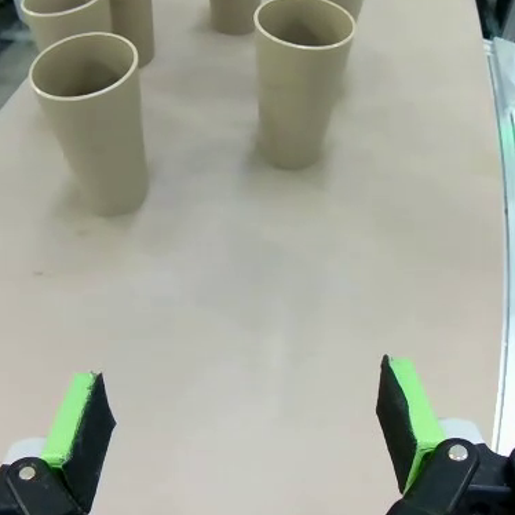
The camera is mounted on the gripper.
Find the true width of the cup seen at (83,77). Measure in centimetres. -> It measures about 7.2 centimetres.
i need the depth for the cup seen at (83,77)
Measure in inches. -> The depth is 16.6 inches.
